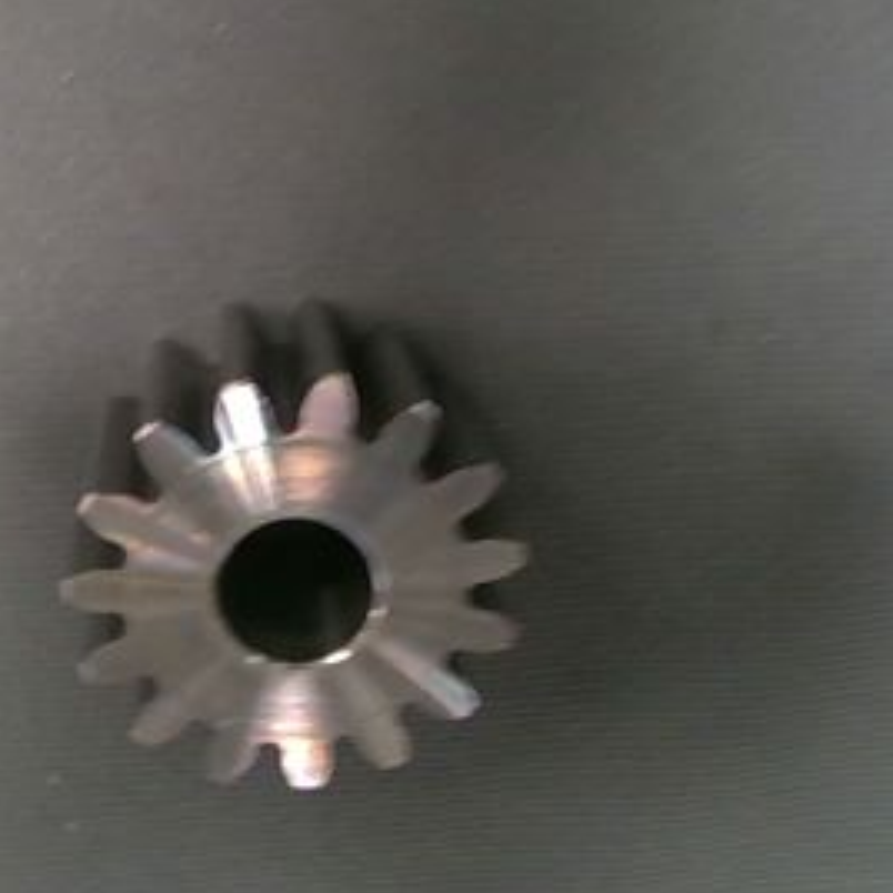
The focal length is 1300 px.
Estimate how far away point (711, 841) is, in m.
0.154
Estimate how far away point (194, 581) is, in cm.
11.5
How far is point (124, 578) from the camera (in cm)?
11.5
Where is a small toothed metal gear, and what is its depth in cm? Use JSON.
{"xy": [291, 588], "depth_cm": 12.5}
